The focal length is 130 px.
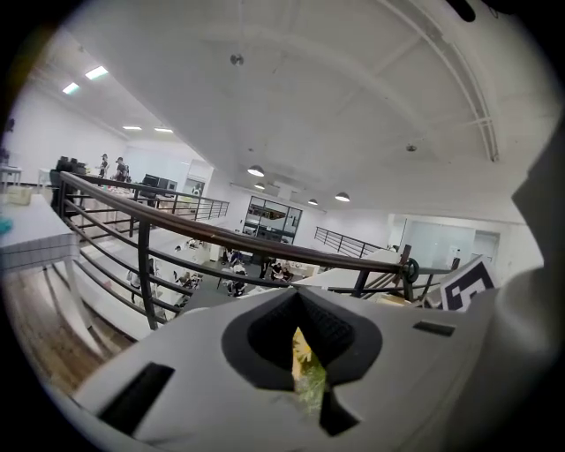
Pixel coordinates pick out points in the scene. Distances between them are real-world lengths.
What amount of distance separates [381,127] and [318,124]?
1.371m

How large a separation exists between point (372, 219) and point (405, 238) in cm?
144.7

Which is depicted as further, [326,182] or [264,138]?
[326,182]

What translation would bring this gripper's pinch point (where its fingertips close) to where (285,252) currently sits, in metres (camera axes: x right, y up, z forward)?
(-0.039, -0.098, 0.570)

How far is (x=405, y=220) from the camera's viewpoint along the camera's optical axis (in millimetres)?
4036

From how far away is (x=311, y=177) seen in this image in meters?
5.262

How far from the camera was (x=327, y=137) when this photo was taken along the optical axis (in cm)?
290.0

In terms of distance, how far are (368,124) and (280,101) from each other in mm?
1856

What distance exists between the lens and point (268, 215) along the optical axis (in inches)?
247.51

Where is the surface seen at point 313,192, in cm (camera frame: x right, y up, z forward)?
(113.0, 161.8, 661.1)

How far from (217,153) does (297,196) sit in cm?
393.5

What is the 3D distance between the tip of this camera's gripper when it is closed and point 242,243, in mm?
569

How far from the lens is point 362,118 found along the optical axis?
2.064 m

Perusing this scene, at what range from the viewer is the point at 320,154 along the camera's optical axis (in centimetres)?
365.1

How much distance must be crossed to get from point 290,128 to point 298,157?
1.274m

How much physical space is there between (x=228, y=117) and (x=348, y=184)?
15.291ft

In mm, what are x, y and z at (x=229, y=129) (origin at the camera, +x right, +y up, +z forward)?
(-1605, 2467, 2863)

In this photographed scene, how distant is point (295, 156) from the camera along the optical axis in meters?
4.064

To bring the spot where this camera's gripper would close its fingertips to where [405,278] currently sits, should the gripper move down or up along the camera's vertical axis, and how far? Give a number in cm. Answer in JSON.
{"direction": "down", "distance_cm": 32.1}

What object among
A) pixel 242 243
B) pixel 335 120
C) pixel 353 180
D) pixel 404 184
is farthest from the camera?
pixel 353 180

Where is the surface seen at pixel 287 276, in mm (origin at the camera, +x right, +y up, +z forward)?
(-186, -2339, 5625)

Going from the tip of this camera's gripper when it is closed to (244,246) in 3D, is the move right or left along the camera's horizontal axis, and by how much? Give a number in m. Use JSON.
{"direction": "left", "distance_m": 0.240}

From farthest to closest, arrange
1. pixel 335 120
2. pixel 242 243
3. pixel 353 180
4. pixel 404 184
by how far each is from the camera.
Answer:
pixel 353 180
pixel 404 184
pixel 335 120
pixel 242 243

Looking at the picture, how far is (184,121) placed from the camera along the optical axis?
5.416 feet

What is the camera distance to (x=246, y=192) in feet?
20.006

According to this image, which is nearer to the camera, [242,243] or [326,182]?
[242,243]

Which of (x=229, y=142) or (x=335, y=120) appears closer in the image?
(x=335, y=120)
